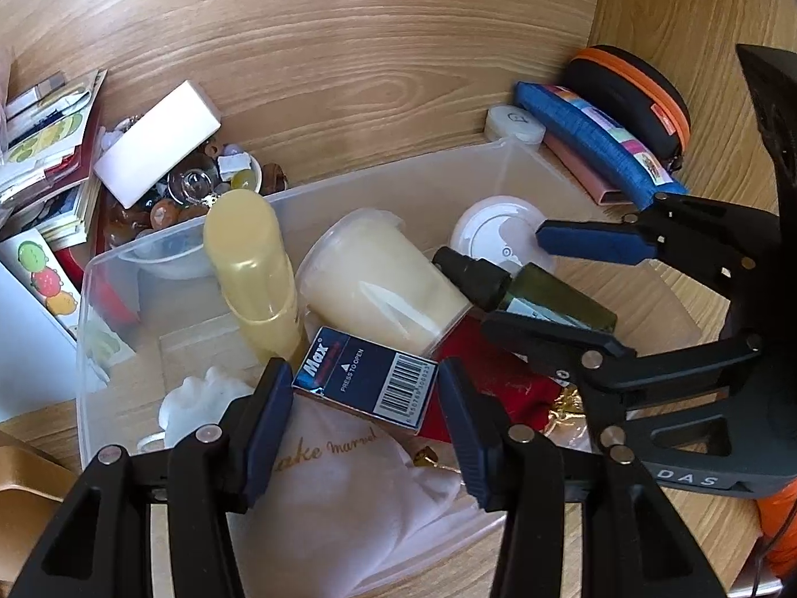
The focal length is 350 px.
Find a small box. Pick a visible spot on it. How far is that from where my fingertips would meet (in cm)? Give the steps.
Where the fingertips would meet: at (366, 368), depth ≈ 13.1 cm
Small box: at (375, 381), depth ≈ 11.8 cm
Forward = object depth − fingertip depth = 11.8 − 13.1 = -1.3 cm
Right of the fingertips ≈ 0.3 cm
Down from the fingertips ≈ 0.1 cm
Straight-line distance = √(forward² + right² + down²) = √((-1.3)² + 0.3² + 0.1²) = 1.3 cm
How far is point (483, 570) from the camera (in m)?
0.118
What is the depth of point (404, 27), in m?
0.234
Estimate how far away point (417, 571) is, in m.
0.121
